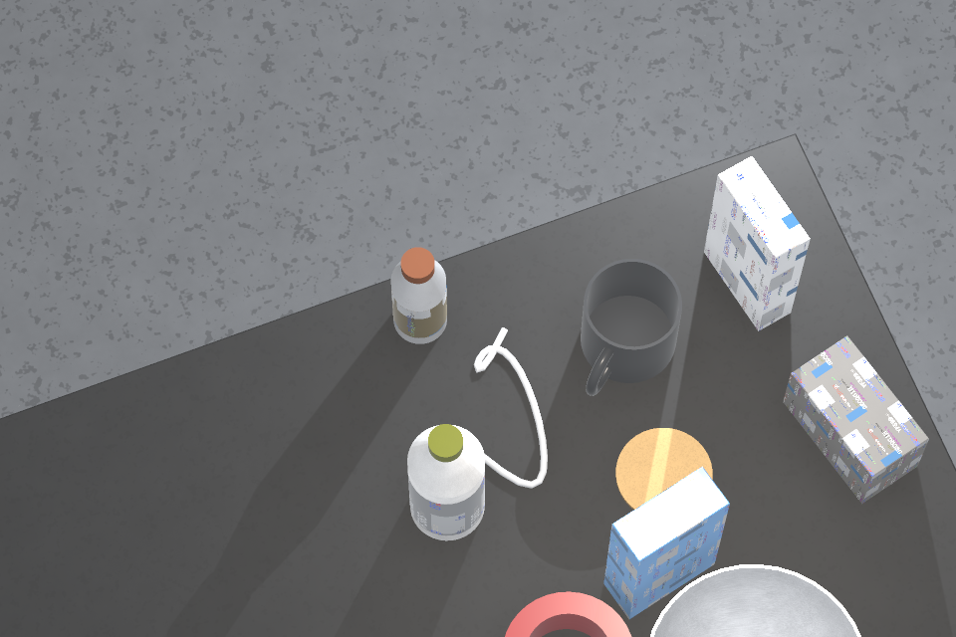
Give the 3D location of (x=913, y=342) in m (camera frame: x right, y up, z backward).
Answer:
(0.525, -0.029, -3.560)

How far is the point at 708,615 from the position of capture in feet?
8.528

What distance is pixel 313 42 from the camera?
371.2cm

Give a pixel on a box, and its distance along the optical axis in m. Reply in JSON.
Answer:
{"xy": [854, 419], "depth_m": 2.616}

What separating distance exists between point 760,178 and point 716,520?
0.311 meters

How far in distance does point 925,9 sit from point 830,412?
1.234 m

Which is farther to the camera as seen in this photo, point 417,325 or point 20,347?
point 20,347

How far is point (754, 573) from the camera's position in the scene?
2.576 meters

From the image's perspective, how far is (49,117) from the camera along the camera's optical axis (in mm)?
3672

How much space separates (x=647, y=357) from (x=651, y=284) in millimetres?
80

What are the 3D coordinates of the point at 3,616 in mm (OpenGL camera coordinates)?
(-422, -265, -2626)

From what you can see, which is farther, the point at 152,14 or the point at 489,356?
the point at 152,14

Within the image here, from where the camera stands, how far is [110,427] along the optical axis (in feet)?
8.835

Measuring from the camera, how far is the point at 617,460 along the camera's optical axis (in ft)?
8.783

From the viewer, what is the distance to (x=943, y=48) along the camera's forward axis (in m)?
3.709

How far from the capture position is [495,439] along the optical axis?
2.689 m

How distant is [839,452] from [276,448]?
0.509m
